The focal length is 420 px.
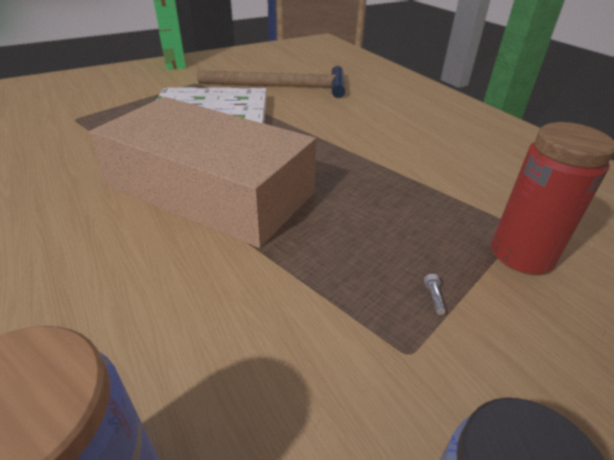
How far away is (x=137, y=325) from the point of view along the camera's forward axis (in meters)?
0.39

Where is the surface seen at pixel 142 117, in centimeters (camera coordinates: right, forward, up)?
(-21.2, 53.9, 14.5)

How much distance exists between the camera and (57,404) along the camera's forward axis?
171 mm

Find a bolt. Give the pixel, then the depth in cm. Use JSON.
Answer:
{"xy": [435, 291], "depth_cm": 40.9}

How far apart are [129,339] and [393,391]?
23.3 centimetres

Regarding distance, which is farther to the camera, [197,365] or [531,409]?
[197,365]

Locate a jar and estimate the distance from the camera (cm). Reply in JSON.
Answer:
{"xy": [551, 195], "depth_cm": 38.2}

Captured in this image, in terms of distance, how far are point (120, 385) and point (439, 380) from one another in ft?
0.83

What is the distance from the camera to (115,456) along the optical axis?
18.7 cm

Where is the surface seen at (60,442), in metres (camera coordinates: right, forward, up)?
(-0.094, 0.159, -0.081)

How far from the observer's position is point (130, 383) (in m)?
0.34

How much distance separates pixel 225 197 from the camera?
44.8cm

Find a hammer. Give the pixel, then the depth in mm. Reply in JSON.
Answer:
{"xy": [277, 79], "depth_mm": 833}

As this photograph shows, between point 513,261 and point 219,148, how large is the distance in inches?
13.56

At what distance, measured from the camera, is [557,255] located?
42.6 cm

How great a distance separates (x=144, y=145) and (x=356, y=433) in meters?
0.38

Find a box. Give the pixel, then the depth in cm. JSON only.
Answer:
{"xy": [208, 167], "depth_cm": 44.7}

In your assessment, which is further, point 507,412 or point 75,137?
point 75,137

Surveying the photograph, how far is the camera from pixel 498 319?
0.40 metres

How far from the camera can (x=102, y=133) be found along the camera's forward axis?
502 millimetres
